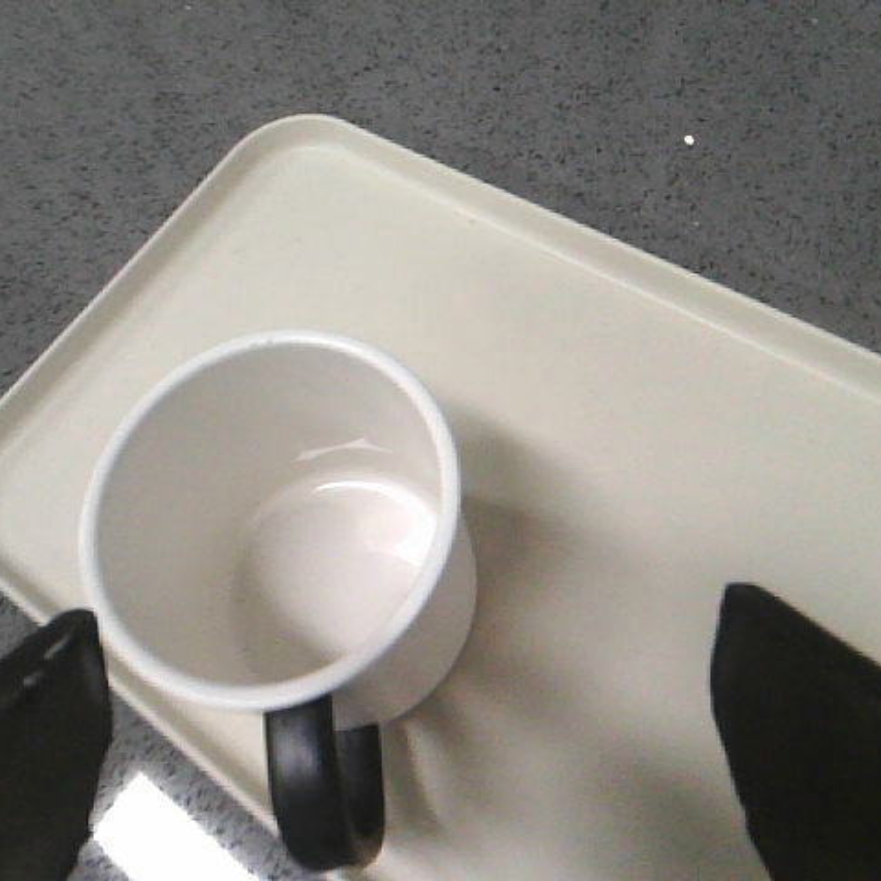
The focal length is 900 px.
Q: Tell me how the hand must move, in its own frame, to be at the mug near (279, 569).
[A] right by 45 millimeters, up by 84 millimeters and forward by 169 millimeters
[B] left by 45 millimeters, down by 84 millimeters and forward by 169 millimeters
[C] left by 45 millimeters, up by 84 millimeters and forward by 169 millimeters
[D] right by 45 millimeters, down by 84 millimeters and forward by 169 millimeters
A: [B] left by 45 millimeters, down by 84 millimeters and forward by 169 millimeters
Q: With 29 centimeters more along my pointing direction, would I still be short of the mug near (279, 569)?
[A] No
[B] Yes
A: [A] No
